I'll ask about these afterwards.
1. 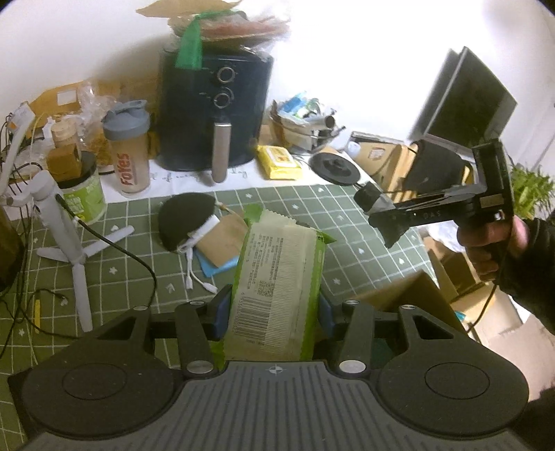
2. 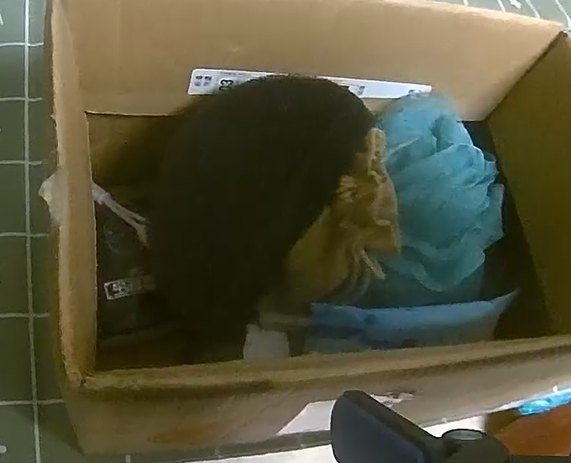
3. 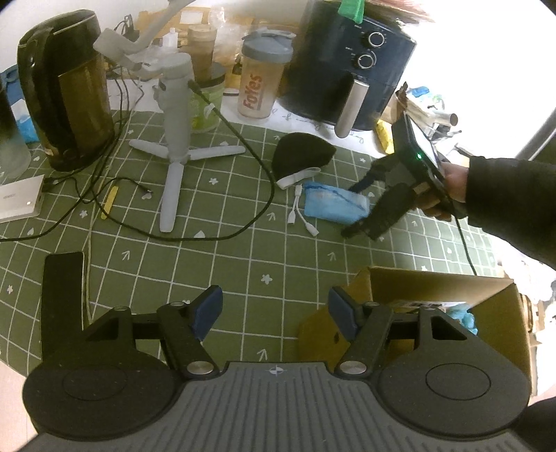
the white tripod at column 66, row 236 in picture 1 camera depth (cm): 27.9
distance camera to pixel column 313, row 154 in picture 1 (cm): 73.2
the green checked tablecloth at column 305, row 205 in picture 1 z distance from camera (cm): 58.6
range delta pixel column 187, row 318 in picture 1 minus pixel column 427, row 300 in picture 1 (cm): -19.9
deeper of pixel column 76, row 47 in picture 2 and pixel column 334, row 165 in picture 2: pixel column 334, row 165 in picture 2
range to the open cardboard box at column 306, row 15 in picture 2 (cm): 26.1
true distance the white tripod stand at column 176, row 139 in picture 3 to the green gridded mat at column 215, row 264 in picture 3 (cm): 18.2
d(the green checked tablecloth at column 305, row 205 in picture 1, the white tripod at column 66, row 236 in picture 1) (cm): 48.4
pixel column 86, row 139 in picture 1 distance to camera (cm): 43.9
